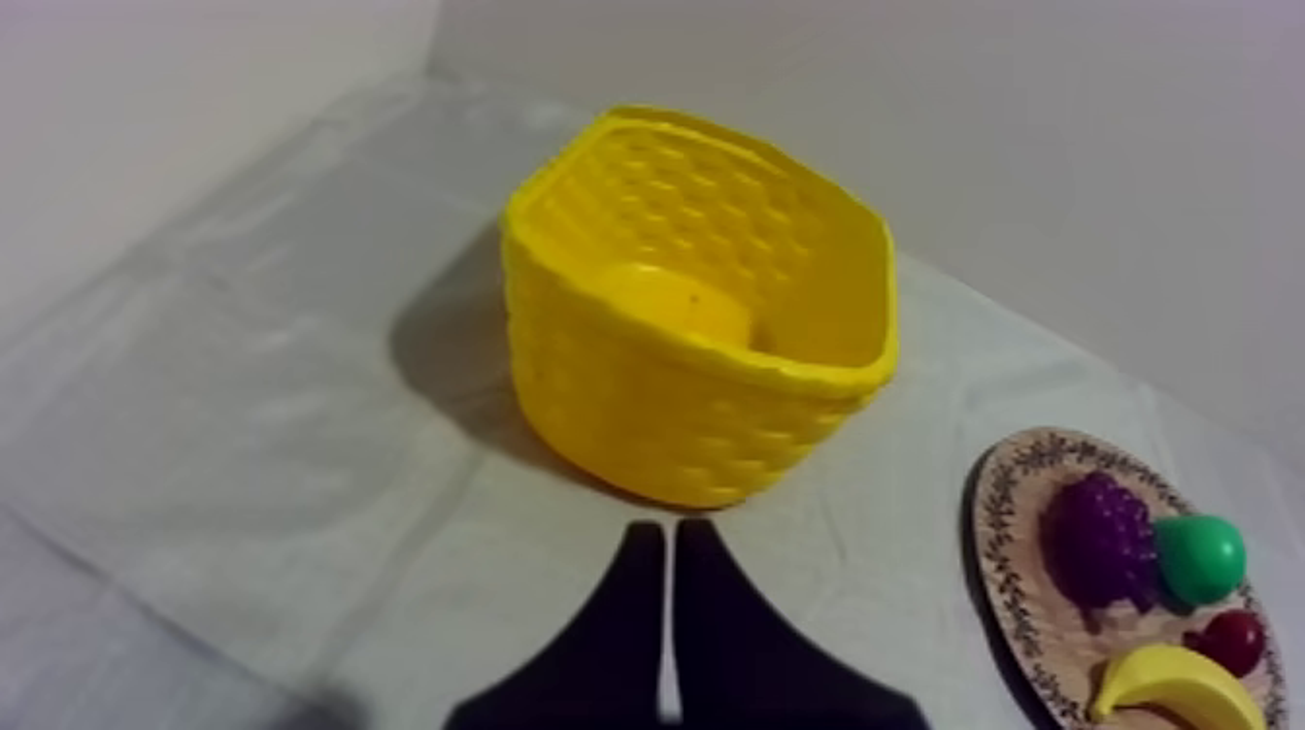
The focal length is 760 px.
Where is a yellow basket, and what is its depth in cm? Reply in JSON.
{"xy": [700, 259], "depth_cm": 53.9}
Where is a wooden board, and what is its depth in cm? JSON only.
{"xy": [1063, 647], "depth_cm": 36.6}
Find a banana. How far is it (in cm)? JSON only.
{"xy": [1162, 674], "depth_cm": 33.6}
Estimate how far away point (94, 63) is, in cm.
31.8
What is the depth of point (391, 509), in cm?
33.1
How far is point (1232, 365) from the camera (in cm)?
64.6
